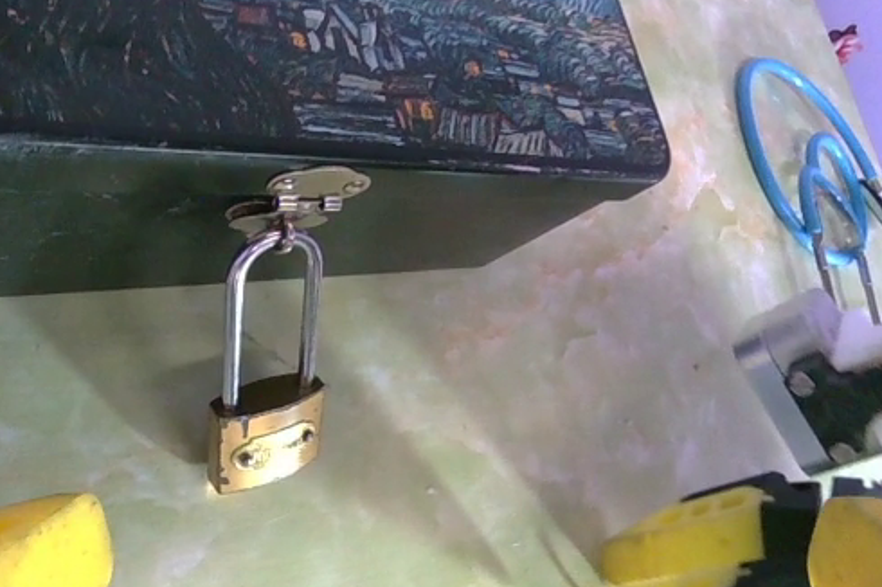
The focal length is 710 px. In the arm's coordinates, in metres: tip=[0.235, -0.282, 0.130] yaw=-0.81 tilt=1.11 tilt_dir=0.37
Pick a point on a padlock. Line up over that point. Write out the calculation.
Padlock: pixel (267, 420)
Where the gripper would land: (179, 547)
Gap right in the picture ≈ 0.008 m
Gap up in the picture ≈ 0.029 m
Picture right, in the arm's axes = (cos(yaw), sin(yaw)) = (cos(-0.81), sin(-0.81)) = (0.689, -0.724)
Picture up, in the arm's axes = (-sin(yaw), cos(yaw)) = (0.724, 0.689)
Move = gap right · picture right + gap up · picture up = 0.008 · (0.689, -0.724) + 0.029 · (0.724, 0.689) = (0.027, 0.014) m
Target = tip + move = (0.235, -0.282) + (0.027, 0.014) = (0.262, -0.268) m
Length of the move = √(0.027² + 0.014²) = 0.030 m
Lined up before the move (within 0.02 m)? 0.030 ≥ 0.02, so no
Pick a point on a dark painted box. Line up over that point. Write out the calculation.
Dark painted box: pixel (132, 26)
Where the gripper would land: (179, 547)
Gap right in the picture ≈ -0.051 m
Gap up in the picture ≈ 0.077 m
Picture right, in the arm's axes = (cos(yaw), sin(yaw)) = (cos(-0.81), sin(-0.81)) = (0.689, -0.724)
Picture up, in the arm's axes = (-sin(yaw), cos(yaw)) = (0.724, 0.689)
Move = gap right · picture right + gap up · picture up = -0.051 · (0.689, -0.724) + 0.077 · (0.724, 0.689) = (0.021, 0.090) m
Target = tip + move = (0.235, -0.282) + (0.021, 0.090) = (0.256, -0.192) m
Length of the move = √(0.021² + 0.090²) = 0.092 m
Lined up before the move (within 0.02 m)? 0.092 ≥ 0.02, so no
